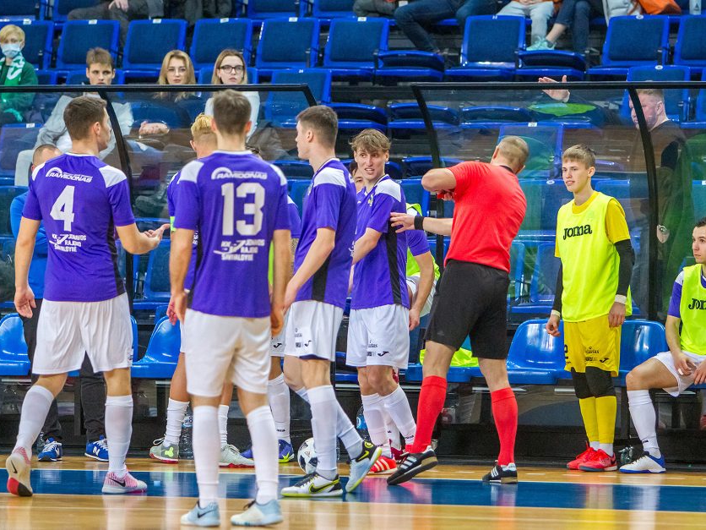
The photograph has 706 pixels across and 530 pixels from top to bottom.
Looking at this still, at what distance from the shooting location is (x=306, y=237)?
1120 centimetres

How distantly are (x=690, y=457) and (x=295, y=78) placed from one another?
6.98 metres

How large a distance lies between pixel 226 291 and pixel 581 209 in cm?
627

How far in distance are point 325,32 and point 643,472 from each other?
40.6 feet

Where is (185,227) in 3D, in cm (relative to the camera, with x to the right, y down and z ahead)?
(-70, -16, 870)

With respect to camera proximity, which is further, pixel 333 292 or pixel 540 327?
pixel 540 327

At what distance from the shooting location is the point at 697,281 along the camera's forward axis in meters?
14.5

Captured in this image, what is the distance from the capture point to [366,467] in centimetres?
1109

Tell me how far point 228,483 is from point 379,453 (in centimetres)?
124

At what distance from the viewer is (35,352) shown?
10.8 meters

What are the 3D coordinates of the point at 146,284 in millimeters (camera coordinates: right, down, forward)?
(-1584, 149, 15913)

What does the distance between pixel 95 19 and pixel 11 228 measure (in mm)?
11100

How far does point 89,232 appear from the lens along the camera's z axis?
1094cm

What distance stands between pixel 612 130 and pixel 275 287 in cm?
614

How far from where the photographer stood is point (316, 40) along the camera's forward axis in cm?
2388

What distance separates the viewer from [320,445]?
10.7 meters

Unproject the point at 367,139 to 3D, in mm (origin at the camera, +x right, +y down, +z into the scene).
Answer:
(92, -779, 12922)

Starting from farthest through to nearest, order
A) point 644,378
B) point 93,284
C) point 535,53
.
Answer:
point 535,53 → point 644,378 → point 93,284

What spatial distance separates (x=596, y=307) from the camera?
14.4m

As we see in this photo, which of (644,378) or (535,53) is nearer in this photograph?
(644,378)

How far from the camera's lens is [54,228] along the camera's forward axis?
10.9 m

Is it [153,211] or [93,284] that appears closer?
[93,284]

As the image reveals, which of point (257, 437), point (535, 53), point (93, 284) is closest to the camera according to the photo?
point (257, 437)
